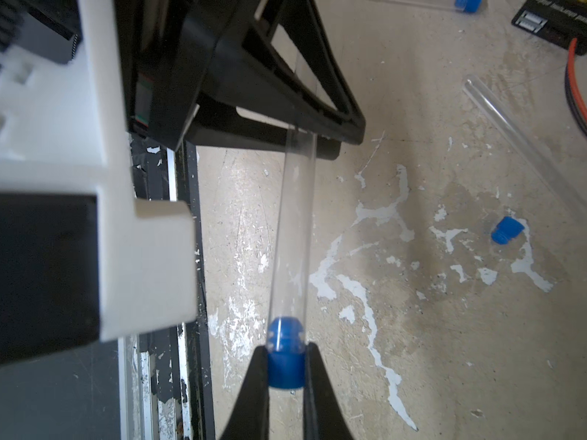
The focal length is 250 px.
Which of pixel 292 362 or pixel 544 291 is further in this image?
pixel 544 291

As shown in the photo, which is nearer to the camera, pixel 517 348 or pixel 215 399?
pixel 517 348

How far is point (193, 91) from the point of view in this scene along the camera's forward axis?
0.082 m

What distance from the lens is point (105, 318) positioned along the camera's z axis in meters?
0.050

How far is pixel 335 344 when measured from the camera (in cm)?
24.7

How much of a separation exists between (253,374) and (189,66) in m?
0.091

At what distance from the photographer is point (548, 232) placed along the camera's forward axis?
8.90 inches

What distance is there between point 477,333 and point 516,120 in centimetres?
18.5

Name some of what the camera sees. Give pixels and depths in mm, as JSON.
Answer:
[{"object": "empty tube", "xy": [518, 141], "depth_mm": 234}, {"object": "loose stopper", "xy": [506, 230], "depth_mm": 221}, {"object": "blue stopper", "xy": [286, 366], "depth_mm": 83}]

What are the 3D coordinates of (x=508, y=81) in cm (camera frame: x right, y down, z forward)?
(20.2, -12.2, 24.2)

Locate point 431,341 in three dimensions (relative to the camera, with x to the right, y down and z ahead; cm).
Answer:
(12.5, 10.4, 23.3)

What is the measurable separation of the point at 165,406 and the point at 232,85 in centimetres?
32.6

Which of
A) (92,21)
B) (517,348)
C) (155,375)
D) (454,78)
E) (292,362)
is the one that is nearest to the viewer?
(92,21)

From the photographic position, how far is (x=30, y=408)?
296mm

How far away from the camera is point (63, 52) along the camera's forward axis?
0.194 ft

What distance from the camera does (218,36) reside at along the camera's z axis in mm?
69

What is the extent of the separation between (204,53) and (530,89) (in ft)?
0.999

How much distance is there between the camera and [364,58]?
268 mm
